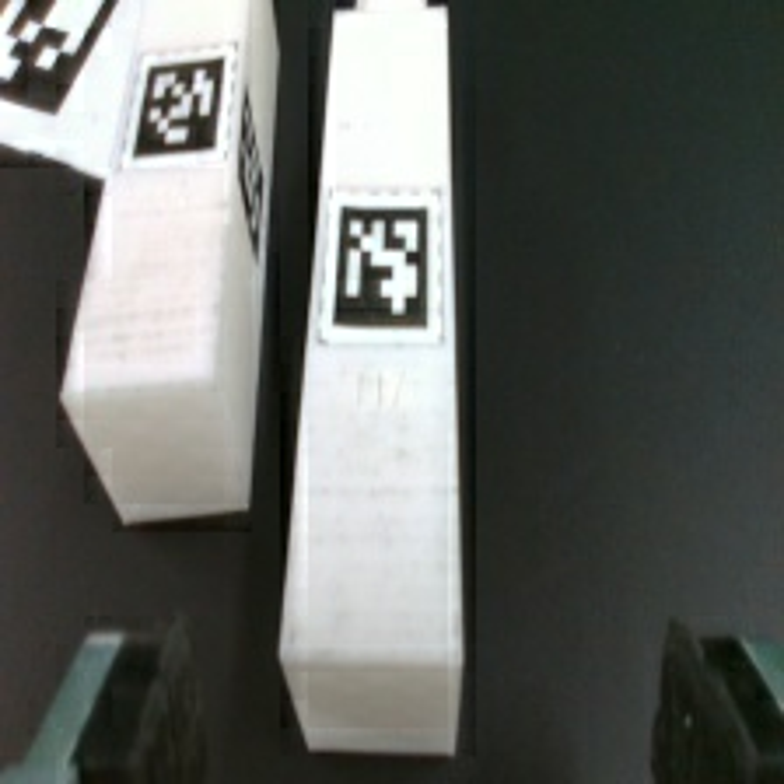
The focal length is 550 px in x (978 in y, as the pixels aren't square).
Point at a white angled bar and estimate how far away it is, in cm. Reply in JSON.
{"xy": [372, 638], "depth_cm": 9.1}
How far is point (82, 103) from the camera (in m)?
0.19
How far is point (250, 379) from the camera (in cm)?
14.0
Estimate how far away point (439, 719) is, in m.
0.10
